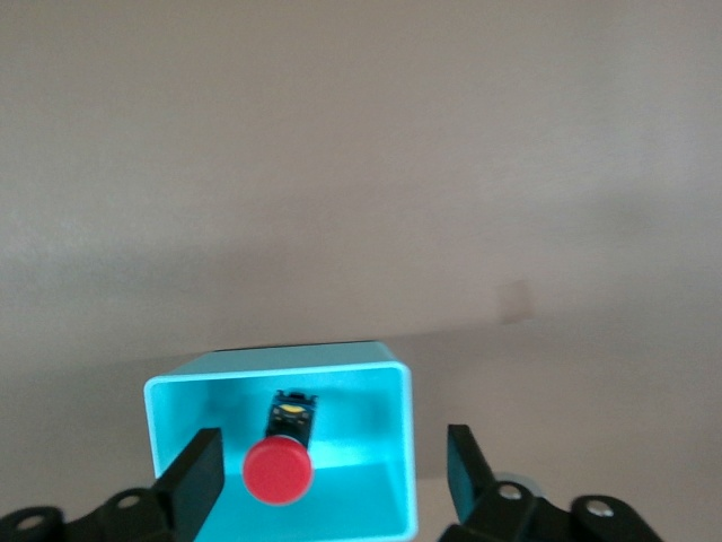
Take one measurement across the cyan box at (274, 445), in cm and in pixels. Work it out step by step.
True size ≈ 14.1 cm
Opposite edges: (152, 451), (412, 440)
Size in the image = sqrt((412 - 152)^2 + (451 - 440)^2) = 260 px
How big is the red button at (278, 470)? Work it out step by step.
True size ≈ 3.7 cm
Opposite edges: (278, 436), (278, 504)
Size in the image = 504 - 436 = 68 px
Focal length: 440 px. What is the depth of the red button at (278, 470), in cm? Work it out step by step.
Distance from the camera = focal length * true size / size in the image = 440 * 3.7 / 68 = 23.9 cm
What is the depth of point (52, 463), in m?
0.31
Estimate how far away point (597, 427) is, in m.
0.32
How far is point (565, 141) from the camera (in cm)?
29.7
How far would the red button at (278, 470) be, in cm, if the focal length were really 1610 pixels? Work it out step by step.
Distance from the camera = focal length * true size / size in the image = 1610 * 3.7 / 68 = 87.6 cm
